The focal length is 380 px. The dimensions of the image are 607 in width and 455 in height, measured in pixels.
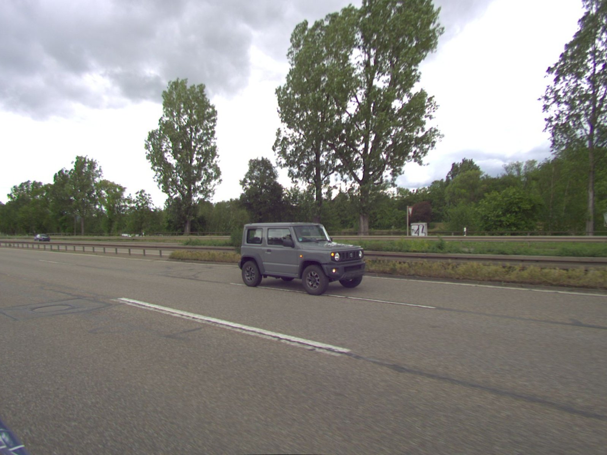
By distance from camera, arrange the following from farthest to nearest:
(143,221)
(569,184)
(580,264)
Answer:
(143,221)
(569,184)
(580,264)

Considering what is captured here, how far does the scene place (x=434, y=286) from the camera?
9263 millimetres

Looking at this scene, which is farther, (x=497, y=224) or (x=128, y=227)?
(x=128, y=227)

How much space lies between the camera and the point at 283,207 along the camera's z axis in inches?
1935

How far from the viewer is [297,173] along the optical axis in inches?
1834

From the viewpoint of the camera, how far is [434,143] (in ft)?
115

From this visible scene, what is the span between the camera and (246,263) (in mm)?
10374

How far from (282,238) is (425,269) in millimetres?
4279

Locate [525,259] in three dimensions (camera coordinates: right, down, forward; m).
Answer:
(5.73, 0.81, 10.09)

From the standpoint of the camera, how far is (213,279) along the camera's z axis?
1103 centimetres

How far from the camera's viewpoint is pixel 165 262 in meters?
17.5

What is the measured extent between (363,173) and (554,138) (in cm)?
1530

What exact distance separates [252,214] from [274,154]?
17.3 metres

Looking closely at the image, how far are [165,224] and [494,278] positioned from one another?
59595mm

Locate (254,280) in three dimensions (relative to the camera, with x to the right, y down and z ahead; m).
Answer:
(-1.41, 1.46, 10.80)

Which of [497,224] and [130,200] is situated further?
[130,200]

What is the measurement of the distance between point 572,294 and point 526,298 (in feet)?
4.26

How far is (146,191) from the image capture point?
7420 cm

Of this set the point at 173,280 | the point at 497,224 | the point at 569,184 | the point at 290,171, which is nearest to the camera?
the point at 173,280

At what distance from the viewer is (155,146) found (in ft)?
177

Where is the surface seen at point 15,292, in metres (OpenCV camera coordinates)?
(-6.83, 1.49, 8.67)

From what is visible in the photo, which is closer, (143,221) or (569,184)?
(569,184)

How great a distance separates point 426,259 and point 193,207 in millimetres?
52036
